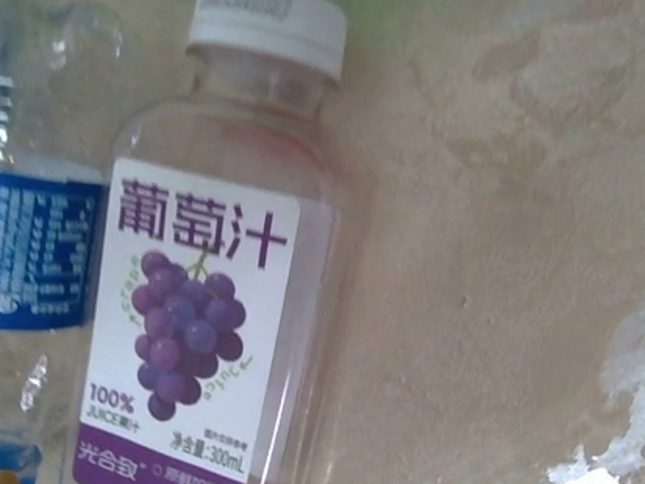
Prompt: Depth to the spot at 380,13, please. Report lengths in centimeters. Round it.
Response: 18

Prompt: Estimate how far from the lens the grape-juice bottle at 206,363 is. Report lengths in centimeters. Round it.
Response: 16

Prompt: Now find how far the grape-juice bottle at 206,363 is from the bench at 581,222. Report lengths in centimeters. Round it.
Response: 11

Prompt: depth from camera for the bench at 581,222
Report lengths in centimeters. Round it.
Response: 17

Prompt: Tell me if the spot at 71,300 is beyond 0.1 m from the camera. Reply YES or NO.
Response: YES.

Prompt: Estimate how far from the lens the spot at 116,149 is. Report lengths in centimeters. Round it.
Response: 16

